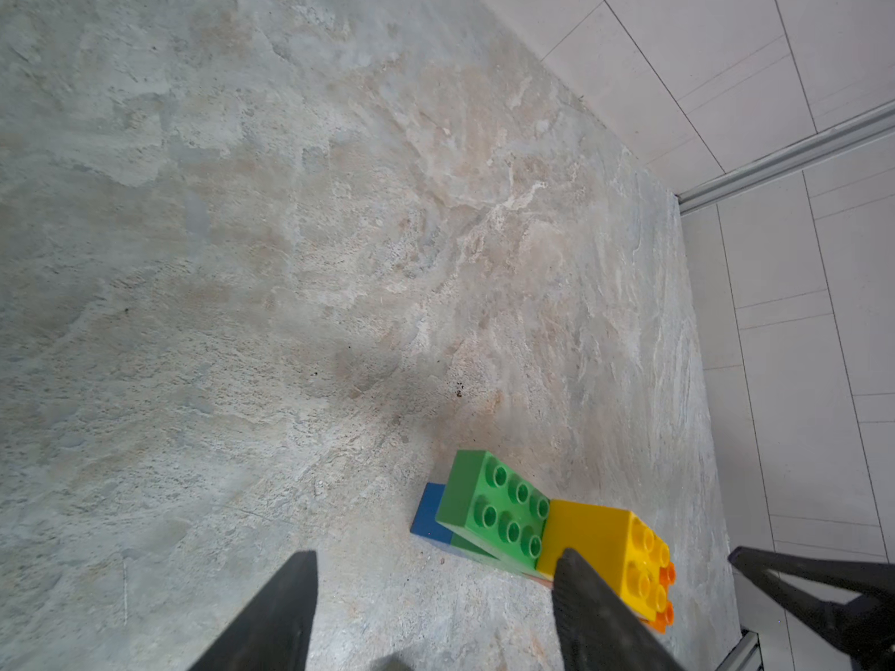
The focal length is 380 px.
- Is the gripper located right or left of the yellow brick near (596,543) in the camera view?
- left
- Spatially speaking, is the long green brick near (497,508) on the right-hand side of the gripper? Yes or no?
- yes
